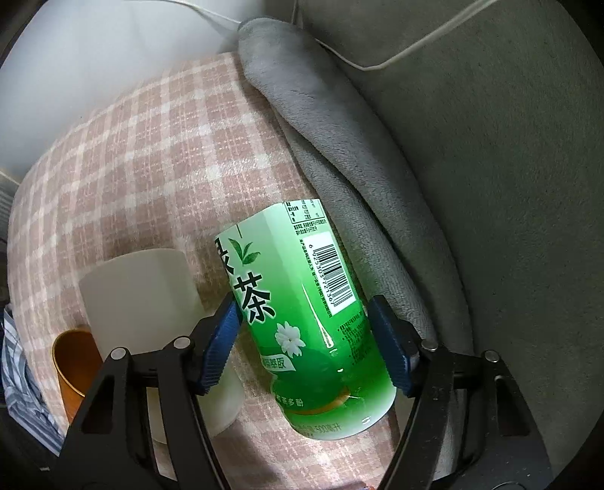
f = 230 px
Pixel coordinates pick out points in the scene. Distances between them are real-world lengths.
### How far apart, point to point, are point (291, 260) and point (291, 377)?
About 0.050 metres.

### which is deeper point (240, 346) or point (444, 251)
Point (240, 346).

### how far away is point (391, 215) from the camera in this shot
About 0.121 metres.

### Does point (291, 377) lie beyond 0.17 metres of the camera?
No.

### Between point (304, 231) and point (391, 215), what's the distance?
About 0.055 metres.

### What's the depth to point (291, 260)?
About 0.088 metres.

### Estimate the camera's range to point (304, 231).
About 0.095 metres.

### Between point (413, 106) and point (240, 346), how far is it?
About 0.176 metres.

